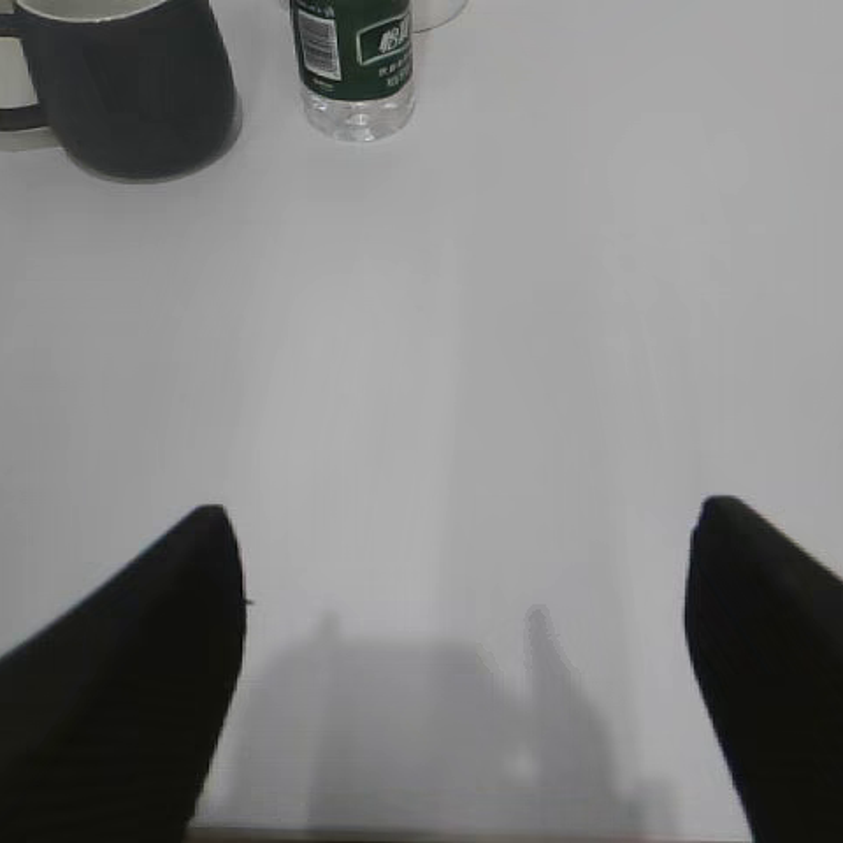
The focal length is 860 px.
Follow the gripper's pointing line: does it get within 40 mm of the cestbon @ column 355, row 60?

no

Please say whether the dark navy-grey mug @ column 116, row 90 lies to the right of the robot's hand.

no

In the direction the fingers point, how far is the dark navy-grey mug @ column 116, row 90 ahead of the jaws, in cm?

Around 28.4 cm forward.

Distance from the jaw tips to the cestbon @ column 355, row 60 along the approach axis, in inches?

About 12.6 in, forward only.

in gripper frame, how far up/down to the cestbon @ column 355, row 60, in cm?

Go 4.7 cm up.

